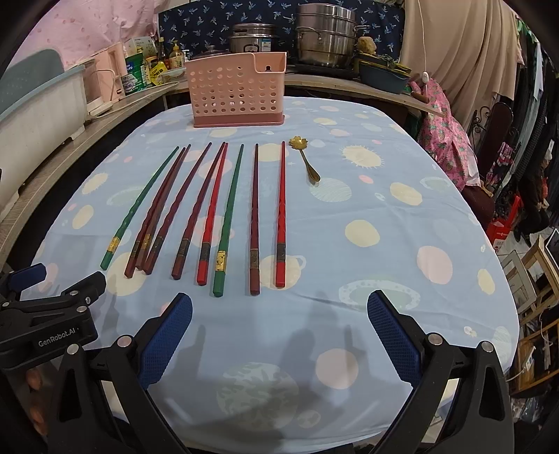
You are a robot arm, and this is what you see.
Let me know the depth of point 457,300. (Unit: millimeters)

147mm

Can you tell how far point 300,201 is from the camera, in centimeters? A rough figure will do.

23cm

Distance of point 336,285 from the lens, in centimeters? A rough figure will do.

16cm

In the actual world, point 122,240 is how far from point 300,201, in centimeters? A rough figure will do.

20cm

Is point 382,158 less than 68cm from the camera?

yes

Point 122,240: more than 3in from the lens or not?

yes

